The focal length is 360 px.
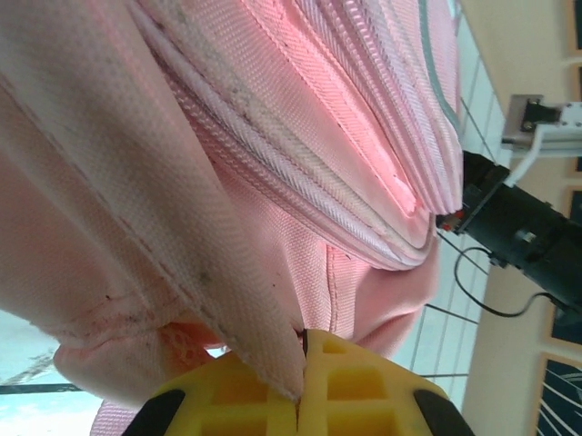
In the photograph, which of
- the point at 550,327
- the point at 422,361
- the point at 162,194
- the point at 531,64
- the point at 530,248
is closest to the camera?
the point at 162,194

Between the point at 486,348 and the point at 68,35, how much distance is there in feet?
2.820

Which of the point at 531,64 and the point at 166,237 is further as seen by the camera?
the point at 531,64

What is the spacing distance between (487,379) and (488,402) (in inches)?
1.73

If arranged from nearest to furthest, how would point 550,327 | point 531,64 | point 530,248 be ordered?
point 530,248, point 531,64, point 550,327

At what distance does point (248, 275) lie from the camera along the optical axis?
0.066 meters

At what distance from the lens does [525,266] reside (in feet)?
0.941

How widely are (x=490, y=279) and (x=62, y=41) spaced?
0.833m

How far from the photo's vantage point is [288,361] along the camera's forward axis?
0.215 feet

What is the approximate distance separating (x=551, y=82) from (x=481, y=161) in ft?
1.593

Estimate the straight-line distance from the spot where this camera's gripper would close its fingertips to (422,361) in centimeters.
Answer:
48.6

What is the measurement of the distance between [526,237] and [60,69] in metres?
0.318

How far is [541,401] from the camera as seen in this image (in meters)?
0.669

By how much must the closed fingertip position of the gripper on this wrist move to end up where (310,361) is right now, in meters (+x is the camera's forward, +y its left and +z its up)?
(-0.020, -0.003, 0.005)

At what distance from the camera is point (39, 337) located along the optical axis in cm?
16.3

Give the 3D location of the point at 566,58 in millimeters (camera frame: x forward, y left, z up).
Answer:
(574, -447, 260)

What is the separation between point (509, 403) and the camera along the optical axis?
2.269ft

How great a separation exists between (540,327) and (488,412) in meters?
0.198

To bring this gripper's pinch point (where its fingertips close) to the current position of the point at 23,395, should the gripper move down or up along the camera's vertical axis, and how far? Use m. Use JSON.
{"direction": "down", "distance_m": 0.045}

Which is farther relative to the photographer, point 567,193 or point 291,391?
point 567,193

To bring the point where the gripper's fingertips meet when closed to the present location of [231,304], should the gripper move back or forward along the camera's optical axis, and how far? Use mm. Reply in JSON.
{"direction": "back", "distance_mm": 29}

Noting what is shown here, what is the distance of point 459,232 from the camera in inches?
11.62

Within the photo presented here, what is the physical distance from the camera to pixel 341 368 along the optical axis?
0.072 m

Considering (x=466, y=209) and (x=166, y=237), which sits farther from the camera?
(x=466, y=209)

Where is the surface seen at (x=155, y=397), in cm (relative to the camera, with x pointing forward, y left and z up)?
(6.2, 2.3, -3.1)

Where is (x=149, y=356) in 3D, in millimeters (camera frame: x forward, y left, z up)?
(90, 35, -34)

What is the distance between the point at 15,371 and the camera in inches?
6.23
